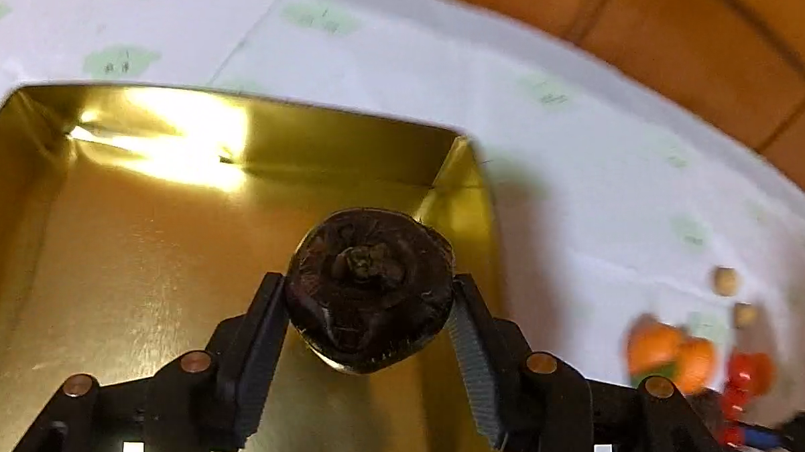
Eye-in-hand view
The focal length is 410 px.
1. Could a parallel gripper set to 3 cm close around the dark brown round fruit? (Y/N)
N.
2. Which has the larger distance to the camera, the gold tray or the dark brown round fruit?
gold tray
